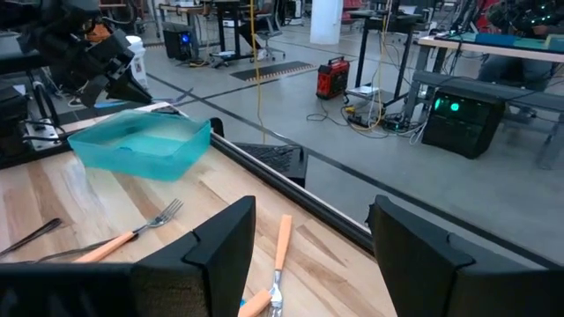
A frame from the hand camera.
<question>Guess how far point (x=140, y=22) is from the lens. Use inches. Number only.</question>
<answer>219</answer>
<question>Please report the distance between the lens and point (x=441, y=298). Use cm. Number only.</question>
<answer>6</answer>
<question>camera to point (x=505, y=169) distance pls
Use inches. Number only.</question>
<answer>89</answer>
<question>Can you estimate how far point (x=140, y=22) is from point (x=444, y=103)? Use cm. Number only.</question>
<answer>569</answer>
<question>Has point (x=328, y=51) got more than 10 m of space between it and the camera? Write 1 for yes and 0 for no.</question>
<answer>0</answer>
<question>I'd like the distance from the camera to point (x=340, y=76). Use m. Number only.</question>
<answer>3.55</answer>
